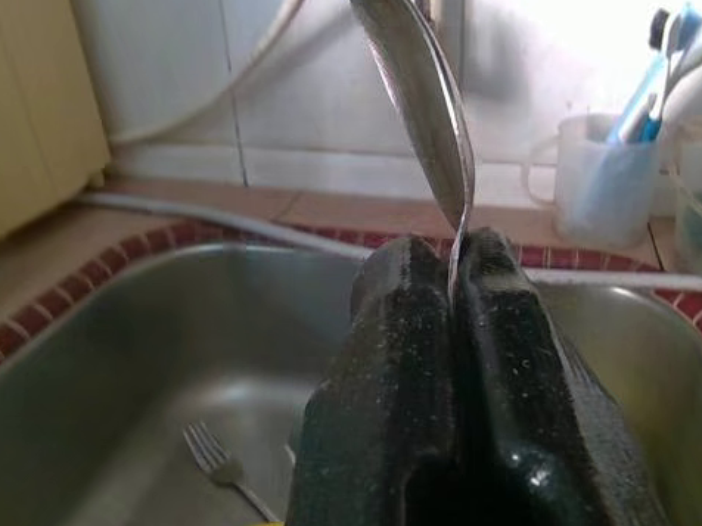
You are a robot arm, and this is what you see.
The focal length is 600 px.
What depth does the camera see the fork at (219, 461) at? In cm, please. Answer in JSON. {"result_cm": 46.0}
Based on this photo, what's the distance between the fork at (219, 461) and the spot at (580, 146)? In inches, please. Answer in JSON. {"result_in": 13.5}
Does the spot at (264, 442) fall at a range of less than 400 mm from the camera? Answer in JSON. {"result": false}
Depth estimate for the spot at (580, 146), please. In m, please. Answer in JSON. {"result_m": 0.377}
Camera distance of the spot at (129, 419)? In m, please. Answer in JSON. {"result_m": 0.452}
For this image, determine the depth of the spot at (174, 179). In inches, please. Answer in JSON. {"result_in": 21.3}
